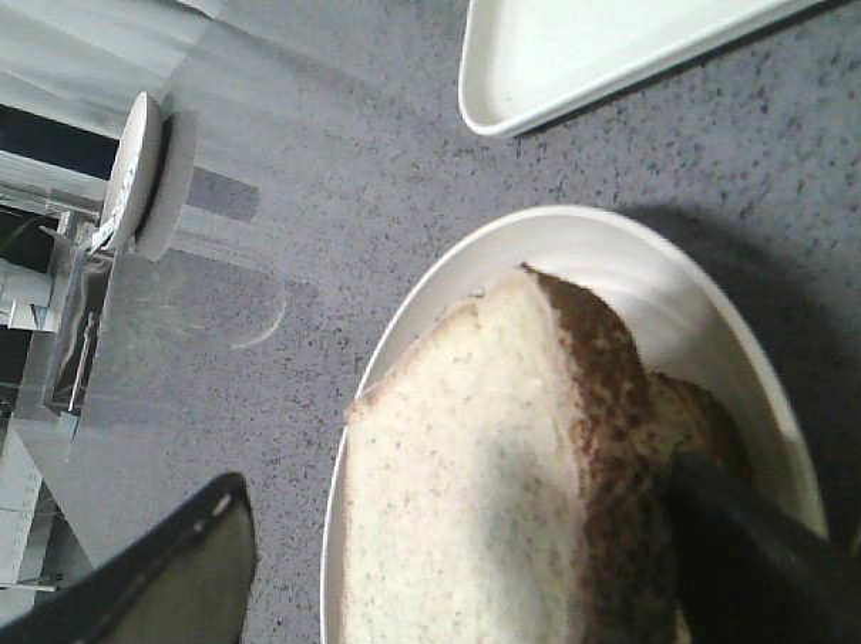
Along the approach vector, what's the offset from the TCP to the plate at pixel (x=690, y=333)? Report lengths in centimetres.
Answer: Something like 6.1 cm.
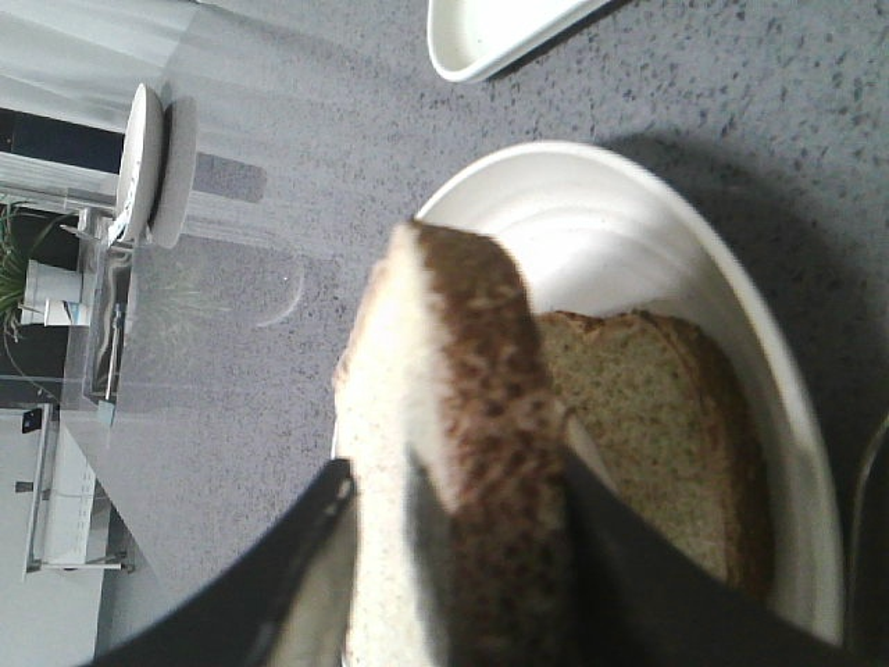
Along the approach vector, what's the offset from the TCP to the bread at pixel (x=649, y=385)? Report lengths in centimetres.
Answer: Something like 3.3 cm.
